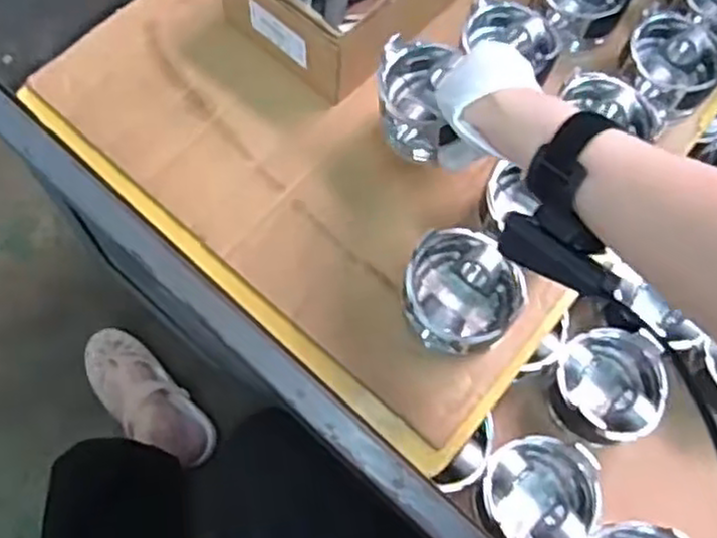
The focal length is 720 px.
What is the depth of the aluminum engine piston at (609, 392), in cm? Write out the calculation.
Endpoints: (550, 387), (669, 387)
Actual size ≈ 9.9 cm
Size in the image = 669 − 550 = 119 px
Depth = focal length × actual size ÷ size in the image = 720 × 9.9 ÷ 119 = 59.9 cm
